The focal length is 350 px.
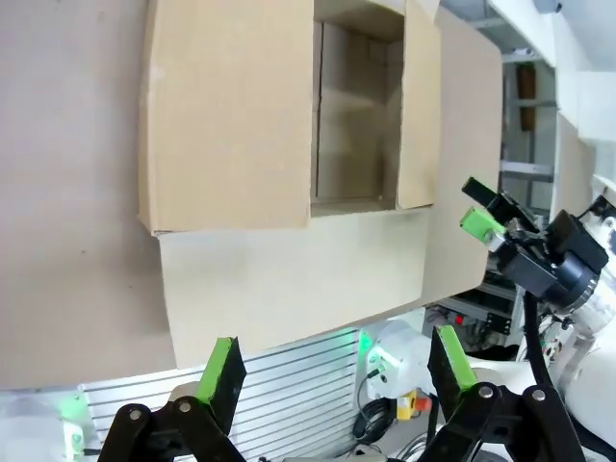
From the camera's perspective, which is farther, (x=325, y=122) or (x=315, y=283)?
(x=325, y=122)

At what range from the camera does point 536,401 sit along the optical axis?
3.14 inches

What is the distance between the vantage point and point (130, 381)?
1.595 ft

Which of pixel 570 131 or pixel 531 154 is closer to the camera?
pixel 570 131

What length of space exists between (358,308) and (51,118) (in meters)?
0.40

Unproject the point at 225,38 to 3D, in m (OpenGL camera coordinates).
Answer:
(-0.062, 0.150, -0.231)

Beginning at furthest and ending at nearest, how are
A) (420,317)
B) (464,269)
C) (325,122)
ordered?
(420,317)
(464,269)
(325,122)

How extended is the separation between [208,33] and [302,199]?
15.0 cm

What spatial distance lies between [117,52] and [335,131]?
11.43 inches

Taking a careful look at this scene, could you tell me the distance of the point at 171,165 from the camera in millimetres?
247

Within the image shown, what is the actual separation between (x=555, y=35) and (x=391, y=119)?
57.81 inches

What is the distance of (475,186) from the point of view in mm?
356

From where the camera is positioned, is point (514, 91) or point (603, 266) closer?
point (603, 266)

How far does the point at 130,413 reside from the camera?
89 mm

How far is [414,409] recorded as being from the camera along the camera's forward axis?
0.84m

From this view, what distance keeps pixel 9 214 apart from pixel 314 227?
32.0 cm

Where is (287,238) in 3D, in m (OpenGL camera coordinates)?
(-0.020, -0.002, -0.334)

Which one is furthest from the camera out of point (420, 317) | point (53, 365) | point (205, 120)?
point (420, 317)

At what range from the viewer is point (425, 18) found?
34.5cm

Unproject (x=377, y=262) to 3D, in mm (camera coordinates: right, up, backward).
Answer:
(84, -31, -413)

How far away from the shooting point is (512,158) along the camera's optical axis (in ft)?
7.61

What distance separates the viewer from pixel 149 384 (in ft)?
1.66

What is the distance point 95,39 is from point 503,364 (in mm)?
861
